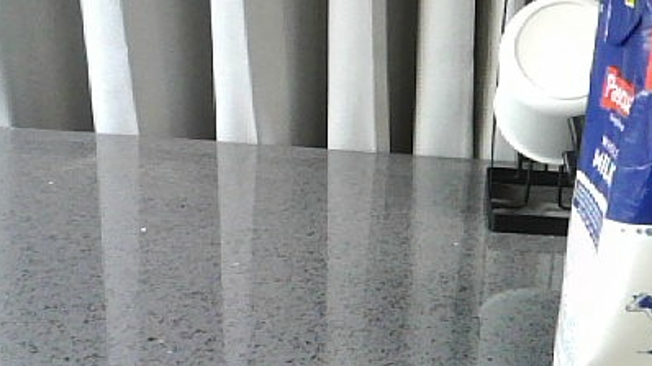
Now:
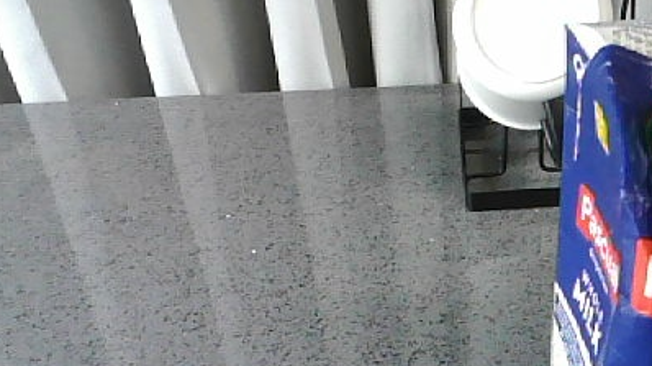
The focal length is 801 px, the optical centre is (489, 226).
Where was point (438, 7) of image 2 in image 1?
[478, 89]
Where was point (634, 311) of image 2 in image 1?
[647, 92]
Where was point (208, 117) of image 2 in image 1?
[263, 156]
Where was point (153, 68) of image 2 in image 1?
[219, 117]
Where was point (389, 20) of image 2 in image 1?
[434, 96]
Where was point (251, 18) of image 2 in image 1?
[314, 85]
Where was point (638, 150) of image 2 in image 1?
out of view
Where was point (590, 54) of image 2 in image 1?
out of view
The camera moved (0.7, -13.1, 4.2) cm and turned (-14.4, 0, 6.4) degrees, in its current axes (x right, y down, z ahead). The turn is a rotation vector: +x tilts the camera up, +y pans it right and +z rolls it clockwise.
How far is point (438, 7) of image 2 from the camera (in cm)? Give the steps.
Same point in image 1: (478, 89)
Lens distortion: small
Without the rotation = (478, 89) rotated by (14.4, 0, -6.4) degrees = (449, -130)
Shift in y = -130 - 7 = -137 px
Pixels from centre = -130 - 226 = -356 px
Depth = (focal length * move down - pixels from centre * move ahead) / shift = (801 * (-13.1) - (-356) * 4.2) / (-137) = (-10493.1 - (-1495.2)) / (-137) = -8997.9 / (-137) = 65.7 cm
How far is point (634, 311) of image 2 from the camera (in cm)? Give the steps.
Same point in image 1: (647, 92)
Lens distortion: small
Without the rotation = (647, 92) rotated by (14.4, 0, -6.4) degrees = (631, -147)
Shift in y = -147 - 311 = -458 px
Pixels from centre = -147 - 226 = -373 px
Depth = (focal length * move down - pixels from centre * move ahead) / shift = (801 * (-13.1) - (-373) * 4.2) / (-458) = (-10493.1 - (-1566.6)) / (-458) = -8926.5 / (-458) = 19.5 cm
